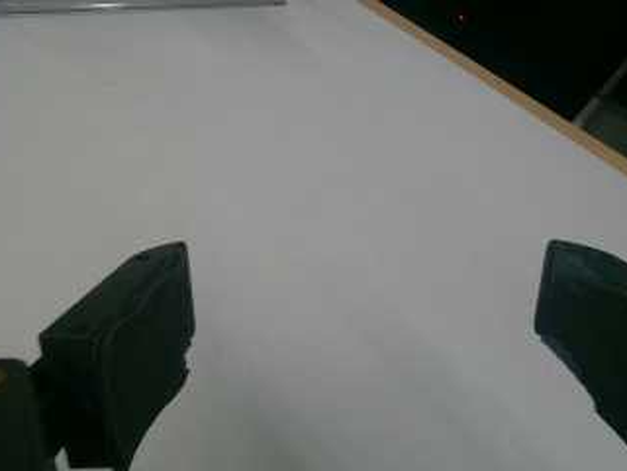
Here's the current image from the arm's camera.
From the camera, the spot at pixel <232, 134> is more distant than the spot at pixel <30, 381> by 18.0 cm.
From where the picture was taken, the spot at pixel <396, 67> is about 36.4 cm away.
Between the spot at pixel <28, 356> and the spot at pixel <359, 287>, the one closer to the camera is the spot at pixel <28, 356>.
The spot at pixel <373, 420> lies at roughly 15.0 cm from the camera.
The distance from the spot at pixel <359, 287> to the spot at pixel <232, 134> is 11.4 cm.
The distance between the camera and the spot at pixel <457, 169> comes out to 27.9 cm.
